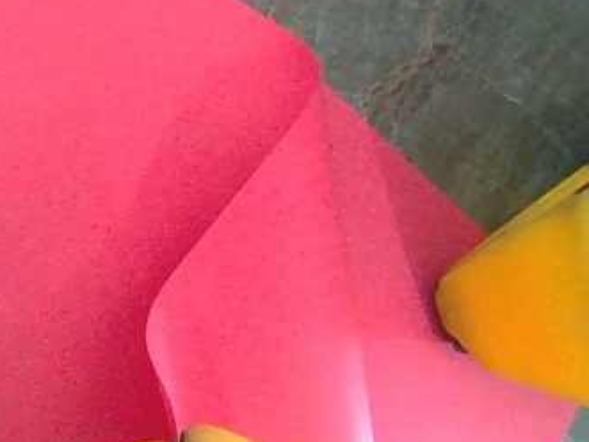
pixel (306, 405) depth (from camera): 11.9 cm.
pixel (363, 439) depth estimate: 12.4 cm.
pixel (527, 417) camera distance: 14.2 cm.
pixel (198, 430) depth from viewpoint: 9.1 cm.
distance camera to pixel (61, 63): 11.0 cm.
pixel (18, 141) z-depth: 10.5 cm.
